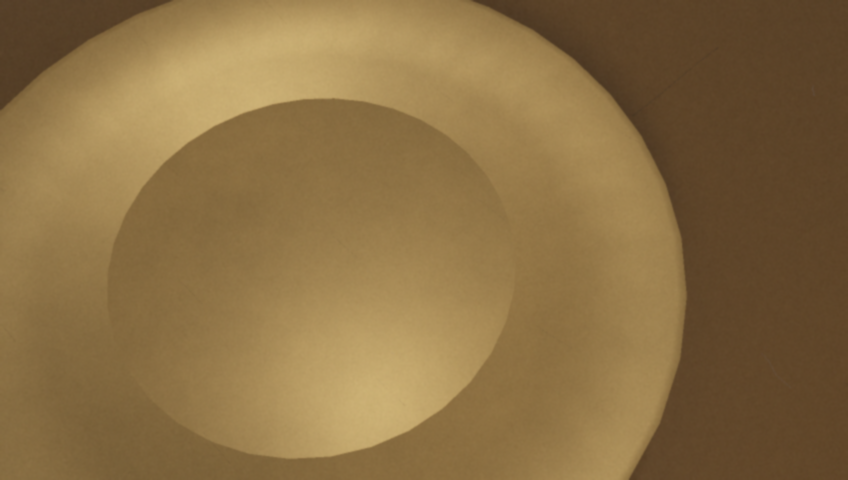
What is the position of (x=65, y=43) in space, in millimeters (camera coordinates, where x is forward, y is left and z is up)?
(302, 166, 91)

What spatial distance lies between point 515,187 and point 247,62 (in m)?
0.129

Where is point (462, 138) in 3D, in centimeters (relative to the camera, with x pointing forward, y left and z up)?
(27.4, -1.6, 4.3)

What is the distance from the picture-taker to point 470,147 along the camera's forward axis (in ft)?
0.893

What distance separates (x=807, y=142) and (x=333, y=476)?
24.1cm

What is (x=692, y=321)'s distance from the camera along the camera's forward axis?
0.791 ft

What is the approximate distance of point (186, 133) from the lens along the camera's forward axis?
0.891 feet

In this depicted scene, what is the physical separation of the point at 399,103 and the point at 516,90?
0.165ft

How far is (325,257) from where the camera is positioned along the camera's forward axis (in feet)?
0.806

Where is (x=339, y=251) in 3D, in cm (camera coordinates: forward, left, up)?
(24.7, 3.2, -0.4)

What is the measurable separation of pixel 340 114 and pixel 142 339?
0.120m

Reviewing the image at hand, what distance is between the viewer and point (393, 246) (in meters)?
0.249

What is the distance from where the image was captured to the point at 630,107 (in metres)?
0.292

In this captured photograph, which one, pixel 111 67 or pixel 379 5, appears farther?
pixel 379 5

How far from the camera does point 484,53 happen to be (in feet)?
0.925

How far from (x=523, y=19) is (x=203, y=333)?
0.683 ft

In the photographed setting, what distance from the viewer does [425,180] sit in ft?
0.867

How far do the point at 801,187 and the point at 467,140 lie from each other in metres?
0.141

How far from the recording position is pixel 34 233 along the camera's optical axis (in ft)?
0.781
